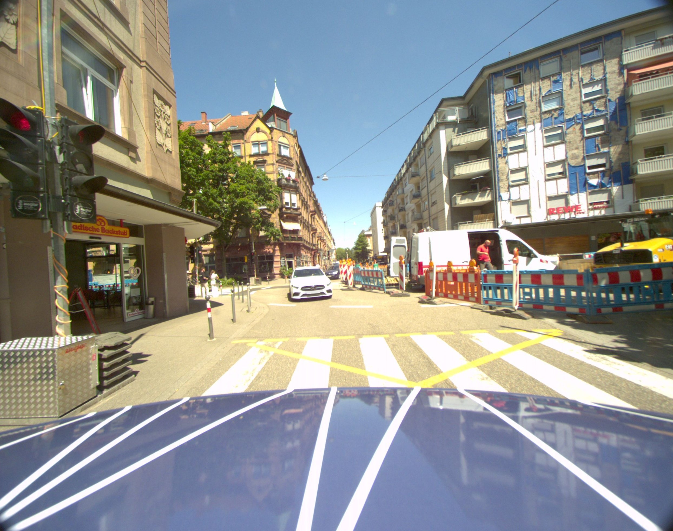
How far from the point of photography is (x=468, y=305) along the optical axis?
7.29 m

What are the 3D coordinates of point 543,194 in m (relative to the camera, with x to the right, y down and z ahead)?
(16.72, -5.72, 20.06)

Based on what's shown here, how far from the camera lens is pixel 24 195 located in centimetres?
226

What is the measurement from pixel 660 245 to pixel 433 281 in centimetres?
638

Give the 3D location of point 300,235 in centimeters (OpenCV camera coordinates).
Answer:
(-467, -391, 3162)

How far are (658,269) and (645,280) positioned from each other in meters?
3.68

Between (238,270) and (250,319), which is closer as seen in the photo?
(250,319)

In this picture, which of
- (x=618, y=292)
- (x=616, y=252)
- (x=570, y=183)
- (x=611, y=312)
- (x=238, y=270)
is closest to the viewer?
(x=618, y=292)

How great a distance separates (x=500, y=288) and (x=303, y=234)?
96.5ft

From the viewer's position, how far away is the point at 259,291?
682 inches

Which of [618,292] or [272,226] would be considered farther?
[272,226]

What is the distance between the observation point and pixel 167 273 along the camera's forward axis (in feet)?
25.1

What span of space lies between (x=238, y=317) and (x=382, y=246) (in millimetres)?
67725

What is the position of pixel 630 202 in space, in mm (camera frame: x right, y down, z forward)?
(21157, -4500, 17892)

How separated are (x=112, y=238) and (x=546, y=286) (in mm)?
10717

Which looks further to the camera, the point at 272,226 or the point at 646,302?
the point at 272,226

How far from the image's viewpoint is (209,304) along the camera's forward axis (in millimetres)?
11773

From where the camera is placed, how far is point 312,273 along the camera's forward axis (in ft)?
39.6

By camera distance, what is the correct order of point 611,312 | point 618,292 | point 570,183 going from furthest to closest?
1. point 570,183
2. point 611,312
3. point 618,292

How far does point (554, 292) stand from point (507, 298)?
3631mm

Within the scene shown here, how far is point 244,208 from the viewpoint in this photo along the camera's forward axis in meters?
21.8

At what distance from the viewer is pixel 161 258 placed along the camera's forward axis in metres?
7.45

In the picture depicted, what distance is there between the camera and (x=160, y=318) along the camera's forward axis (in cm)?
727
